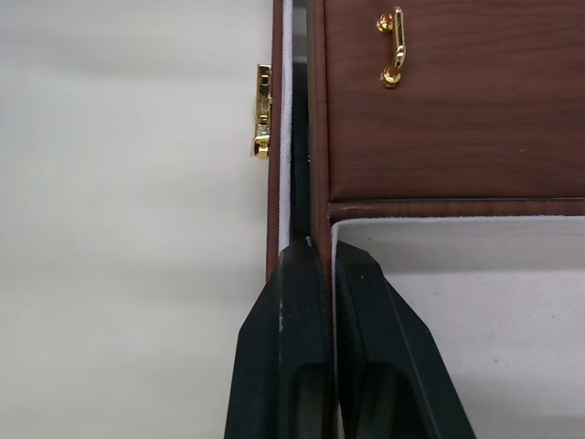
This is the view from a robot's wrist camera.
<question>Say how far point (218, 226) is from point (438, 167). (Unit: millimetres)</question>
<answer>114 millimetres</answer>
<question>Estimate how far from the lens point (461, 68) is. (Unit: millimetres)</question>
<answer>95 millimetres</answer>
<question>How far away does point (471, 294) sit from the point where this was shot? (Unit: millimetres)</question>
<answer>102 millimetres</answer>
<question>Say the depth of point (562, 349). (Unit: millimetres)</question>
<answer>101 millimetres</answer>
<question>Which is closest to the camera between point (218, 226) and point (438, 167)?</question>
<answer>point (438, 167)</answer>
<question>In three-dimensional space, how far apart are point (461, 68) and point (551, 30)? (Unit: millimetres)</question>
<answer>30 millimetres</answer>
